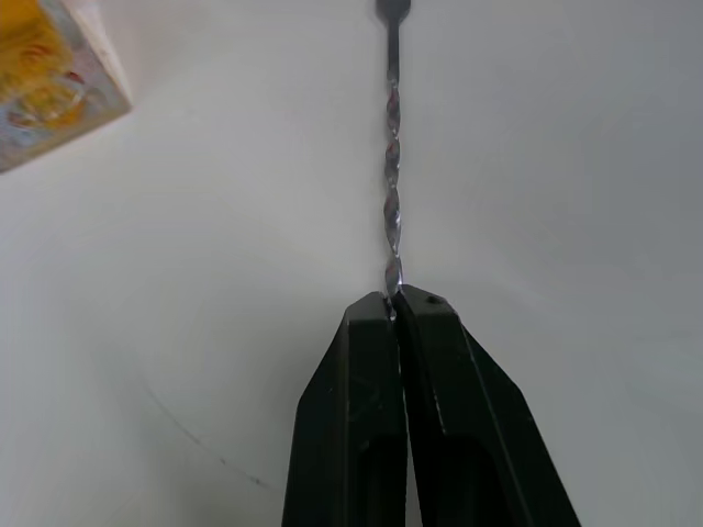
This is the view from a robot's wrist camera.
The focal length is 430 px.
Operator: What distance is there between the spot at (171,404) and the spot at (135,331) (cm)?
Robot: 2.4 centimetres
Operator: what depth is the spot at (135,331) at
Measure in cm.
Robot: 11.5 centimetres
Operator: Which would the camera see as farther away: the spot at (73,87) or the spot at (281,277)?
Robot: The spot at (73,87)
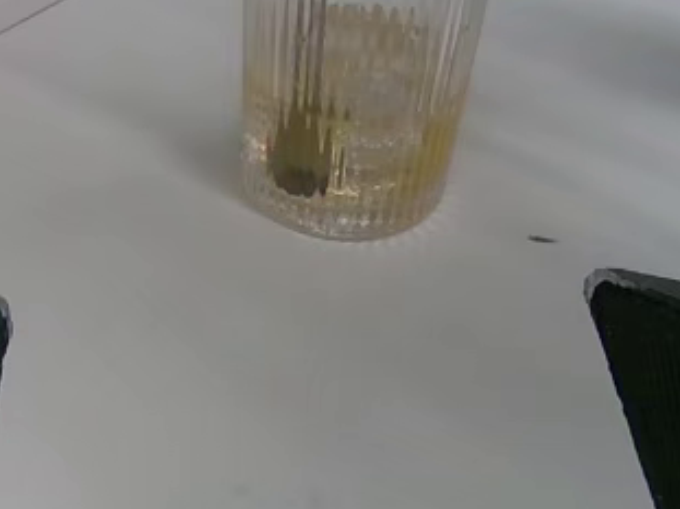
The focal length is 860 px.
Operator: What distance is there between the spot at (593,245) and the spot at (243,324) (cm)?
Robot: 11.2 centimetres
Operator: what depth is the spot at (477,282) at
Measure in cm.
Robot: 26.2 centimetres
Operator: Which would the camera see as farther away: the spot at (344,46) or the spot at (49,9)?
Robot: The spot at (49,9)
